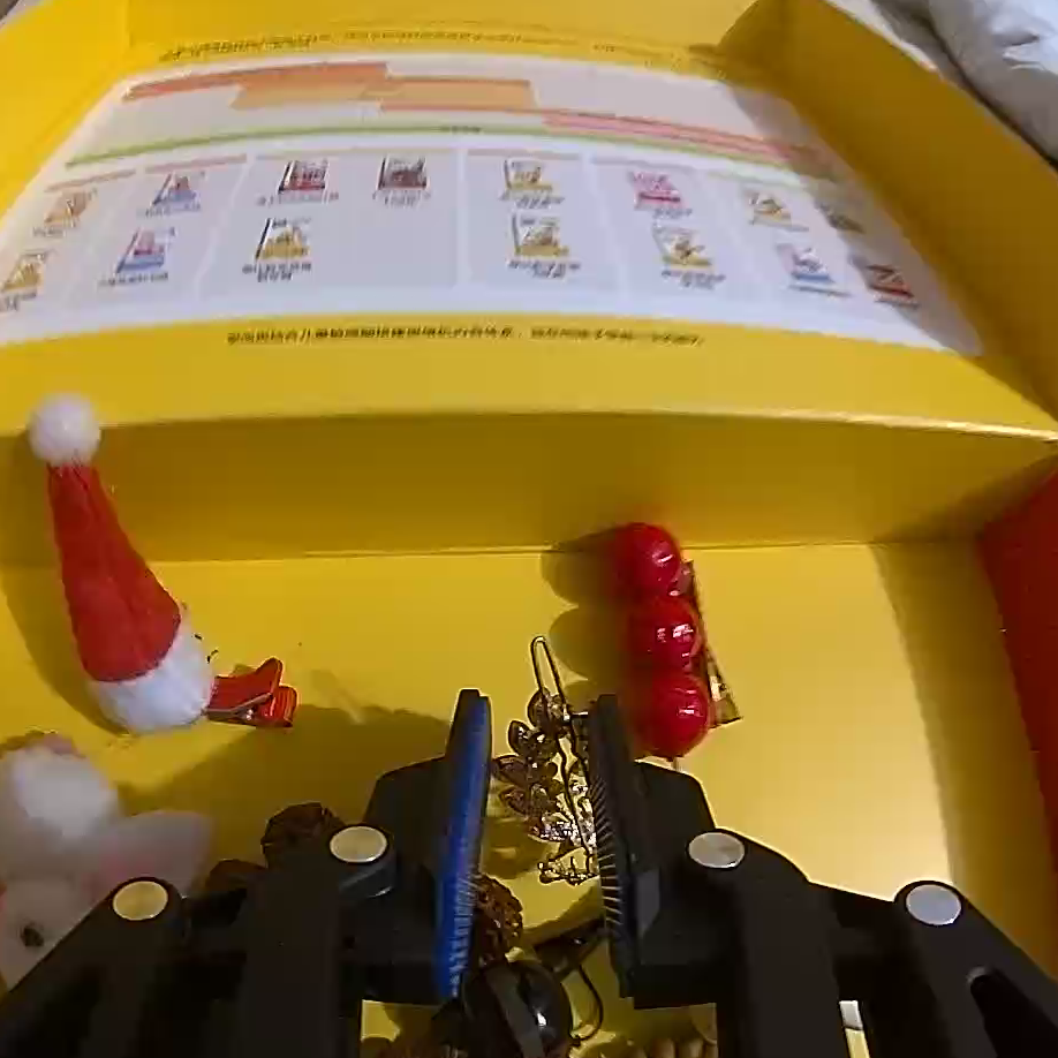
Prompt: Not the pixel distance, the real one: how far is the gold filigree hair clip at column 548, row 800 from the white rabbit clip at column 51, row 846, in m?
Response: 0.098m

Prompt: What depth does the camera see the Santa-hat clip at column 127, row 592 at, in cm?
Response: 12.6cm

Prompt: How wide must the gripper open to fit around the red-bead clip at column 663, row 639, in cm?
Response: 1.9cm

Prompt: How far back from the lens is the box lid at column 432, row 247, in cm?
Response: 15.5cm

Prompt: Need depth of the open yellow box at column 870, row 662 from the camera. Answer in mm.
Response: 171mm

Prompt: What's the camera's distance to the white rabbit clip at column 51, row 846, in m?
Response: 0.101m

